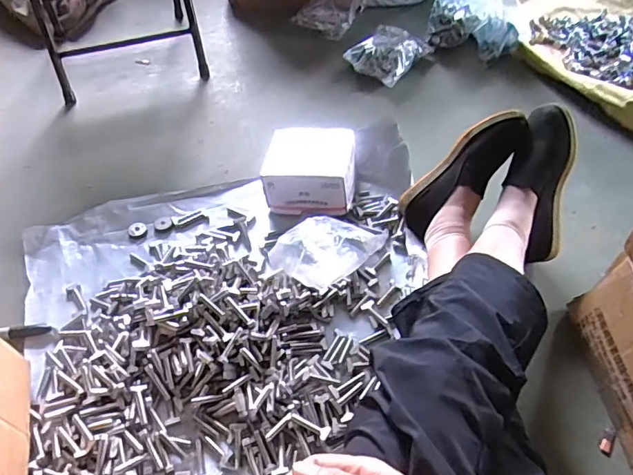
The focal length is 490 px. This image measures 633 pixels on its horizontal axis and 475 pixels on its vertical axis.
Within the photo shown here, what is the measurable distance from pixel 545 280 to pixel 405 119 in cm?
45.5

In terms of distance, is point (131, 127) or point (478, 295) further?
point (131, 127)

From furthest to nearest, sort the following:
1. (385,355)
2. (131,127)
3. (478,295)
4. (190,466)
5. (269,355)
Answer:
(131,127) → (269,355) → (190,466) → (478,295) → (385,355)

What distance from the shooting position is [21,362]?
647 mm

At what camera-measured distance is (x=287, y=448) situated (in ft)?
2.04

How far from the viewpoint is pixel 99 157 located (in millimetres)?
967

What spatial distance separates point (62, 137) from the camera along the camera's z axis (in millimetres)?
1015

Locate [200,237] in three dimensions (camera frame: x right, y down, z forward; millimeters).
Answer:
(-201, -1, 845)

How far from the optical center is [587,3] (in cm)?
134.4

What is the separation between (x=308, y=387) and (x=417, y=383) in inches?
10.95

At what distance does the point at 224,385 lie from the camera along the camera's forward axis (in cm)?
67.0

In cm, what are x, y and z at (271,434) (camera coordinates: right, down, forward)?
(-5.7, 25.2, 62.3)

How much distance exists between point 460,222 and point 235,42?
80.1 centimetres

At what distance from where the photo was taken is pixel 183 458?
61.9 centimetres

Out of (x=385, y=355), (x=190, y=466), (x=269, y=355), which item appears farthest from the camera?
(x=269, y=355)

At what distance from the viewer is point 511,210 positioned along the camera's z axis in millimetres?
716

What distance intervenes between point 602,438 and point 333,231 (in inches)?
17.83

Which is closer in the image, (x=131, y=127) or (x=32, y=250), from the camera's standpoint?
(x=32, y=250)

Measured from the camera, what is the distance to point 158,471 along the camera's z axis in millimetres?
603

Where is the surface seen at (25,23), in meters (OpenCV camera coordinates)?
(-0.742, -0.547, 1.243)

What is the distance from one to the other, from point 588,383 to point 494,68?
0.81 metres

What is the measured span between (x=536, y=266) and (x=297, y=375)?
0.43 m

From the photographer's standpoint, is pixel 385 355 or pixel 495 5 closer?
pixel 385 355
